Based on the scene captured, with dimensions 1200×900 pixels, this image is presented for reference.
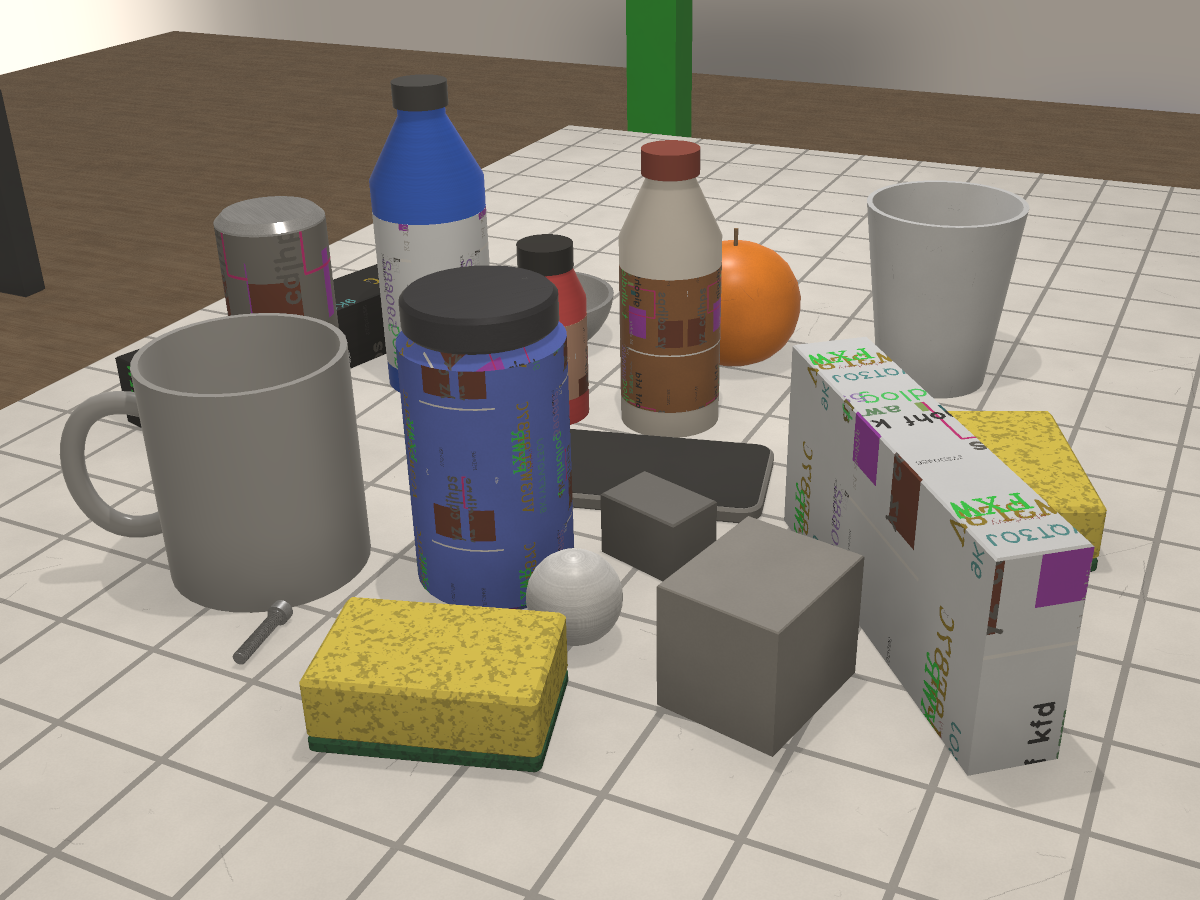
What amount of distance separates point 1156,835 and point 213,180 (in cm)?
406.2

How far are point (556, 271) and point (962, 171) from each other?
58.4 centimetres

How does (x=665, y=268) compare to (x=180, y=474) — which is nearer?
(x=180, y=474)

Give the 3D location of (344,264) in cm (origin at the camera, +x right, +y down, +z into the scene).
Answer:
(-18.6, -13.5, 98.2)

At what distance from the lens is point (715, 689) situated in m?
0.50

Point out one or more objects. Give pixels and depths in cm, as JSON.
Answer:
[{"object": "mug", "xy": [241, 459], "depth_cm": 55.0}, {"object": "bottle", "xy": [670, 298], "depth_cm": 68.7}]

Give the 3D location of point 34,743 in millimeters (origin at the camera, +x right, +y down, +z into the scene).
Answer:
(-213, 111, 509)

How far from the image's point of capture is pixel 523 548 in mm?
561

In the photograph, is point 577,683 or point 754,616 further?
point 577,683

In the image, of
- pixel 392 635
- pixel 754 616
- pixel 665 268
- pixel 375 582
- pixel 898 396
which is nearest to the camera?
pixel 754 616

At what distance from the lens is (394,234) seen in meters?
0.73

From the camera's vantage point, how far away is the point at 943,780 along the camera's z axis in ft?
1.58

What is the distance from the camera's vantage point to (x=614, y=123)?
4.68m

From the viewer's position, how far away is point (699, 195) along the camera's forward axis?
68.2cm

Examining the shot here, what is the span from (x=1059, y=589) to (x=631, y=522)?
0.667 feet

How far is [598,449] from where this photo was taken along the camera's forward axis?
2.282ft

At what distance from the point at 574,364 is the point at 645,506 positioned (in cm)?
15.3

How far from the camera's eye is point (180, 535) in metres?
0.58
